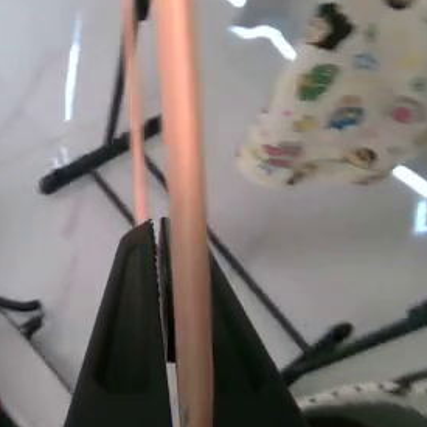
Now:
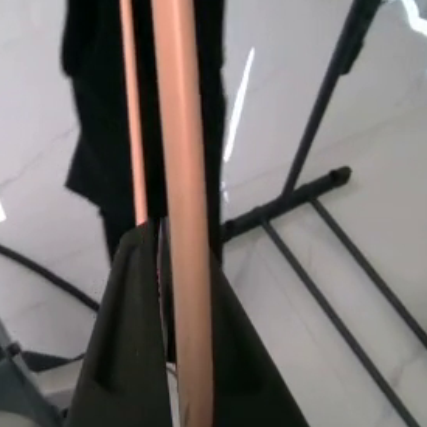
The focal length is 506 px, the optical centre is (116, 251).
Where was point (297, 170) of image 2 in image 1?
[114, 118]
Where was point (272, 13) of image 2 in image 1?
out of view
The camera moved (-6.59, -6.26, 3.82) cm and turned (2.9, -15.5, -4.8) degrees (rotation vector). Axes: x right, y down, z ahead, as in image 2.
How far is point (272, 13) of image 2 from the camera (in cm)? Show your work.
In image 1: out of view, so can't triangulate
Depth by eye ≈ 158.5 cm
